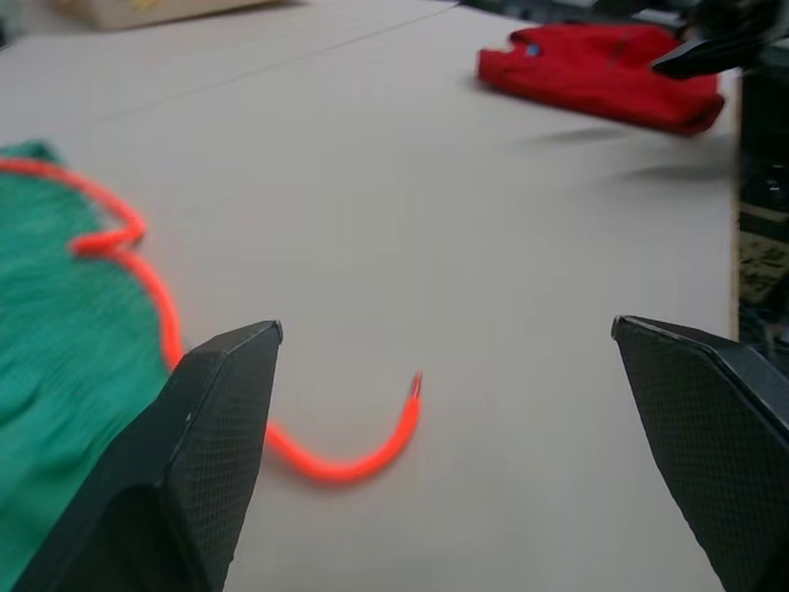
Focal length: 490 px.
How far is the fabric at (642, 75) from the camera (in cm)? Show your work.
Real size: about 17.6 cm
Edges: (512, 45), (716, 92)
Size in the image = sqrt((716 - 512)^2 + (92 - 45)^2) = 209 px
Depth = focal length * real size / size in the image = 490 * 17.6 / 209 = 41.3 cm
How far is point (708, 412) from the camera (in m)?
0.070
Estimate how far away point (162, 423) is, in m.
0.061
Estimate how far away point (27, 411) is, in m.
0.129
